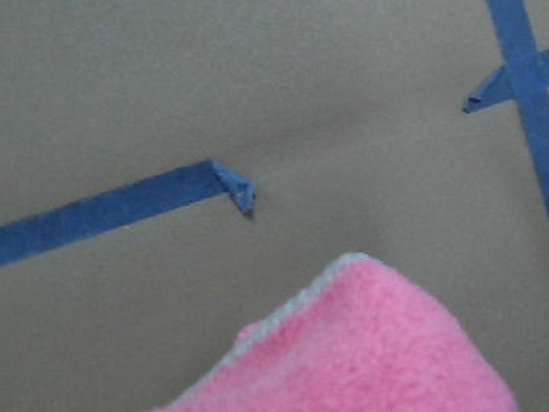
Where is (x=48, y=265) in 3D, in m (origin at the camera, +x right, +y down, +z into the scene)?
(-0.059, 0.015, 0.194)

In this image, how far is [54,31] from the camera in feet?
0.624

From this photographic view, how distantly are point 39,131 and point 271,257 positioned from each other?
2.69 inches

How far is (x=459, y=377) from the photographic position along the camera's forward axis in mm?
138

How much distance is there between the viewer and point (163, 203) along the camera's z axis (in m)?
0.193

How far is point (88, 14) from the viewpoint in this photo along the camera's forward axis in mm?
190

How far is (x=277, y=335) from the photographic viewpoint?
165mm

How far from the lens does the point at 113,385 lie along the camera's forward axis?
0.196 m

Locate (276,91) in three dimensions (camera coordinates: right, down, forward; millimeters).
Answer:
(1, -31, 191)

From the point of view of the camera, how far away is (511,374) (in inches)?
7.73

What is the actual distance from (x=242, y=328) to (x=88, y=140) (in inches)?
2.51

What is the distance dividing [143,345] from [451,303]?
0.277ft

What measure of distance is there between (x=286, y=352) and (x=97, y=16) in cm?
10.0

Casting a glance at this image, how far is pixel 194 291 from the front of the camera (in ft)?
0.639

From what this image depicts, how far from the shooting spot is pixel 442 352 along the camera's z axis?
0.462ft

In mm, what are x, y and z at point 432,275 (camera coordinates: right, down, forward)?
(44, 20, 195)

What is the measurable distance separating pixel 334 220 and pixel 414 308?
0.164ft

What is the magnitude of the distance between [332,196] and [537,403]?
0.275 feet
